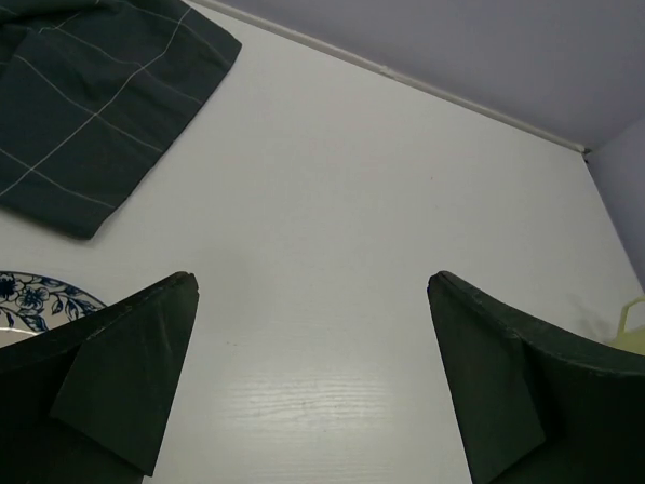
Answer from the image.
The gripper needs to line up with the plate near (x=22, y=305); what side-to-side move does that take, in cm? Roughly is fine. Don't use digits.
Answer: Twenty-two centimetres left.
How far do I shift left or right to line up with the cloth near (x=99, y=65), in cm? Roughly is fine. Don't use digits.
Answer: Twenty-three centimetres left.
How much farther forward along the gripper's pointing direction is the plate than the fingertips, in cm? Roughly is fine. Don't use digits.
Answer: Seven centimetres.
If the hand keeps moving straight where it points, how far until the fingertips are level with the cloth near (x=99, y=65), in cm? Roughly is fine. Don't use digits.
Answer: Thirty-three centimetres.
